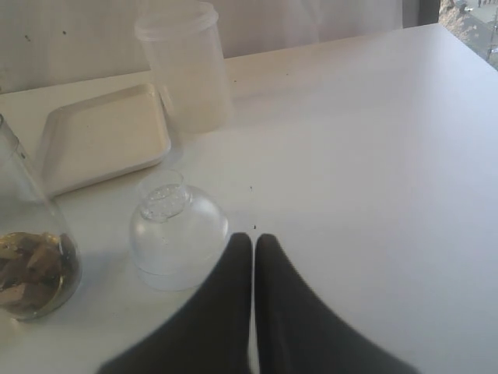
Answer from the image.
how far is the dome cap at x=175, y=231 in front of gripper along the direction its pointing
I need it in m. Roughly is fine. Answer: 0.16 metres or so.
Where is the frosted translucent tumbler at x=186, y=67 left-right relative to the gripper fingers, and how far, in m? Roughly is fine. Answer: That's 0.07 metres to the left.
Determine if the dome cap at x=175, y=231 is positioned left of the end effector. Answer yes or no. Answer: yes
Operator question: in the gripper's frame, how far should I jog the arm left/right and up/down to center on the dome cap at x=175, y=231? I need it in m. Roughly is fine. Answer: It's 0.06 metres to the left and 0.08 metres down in the gripper's frame.
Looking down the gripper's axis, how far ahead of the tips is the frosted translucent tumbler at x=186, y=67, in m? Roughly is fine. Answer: Estimated 0.37 metres.
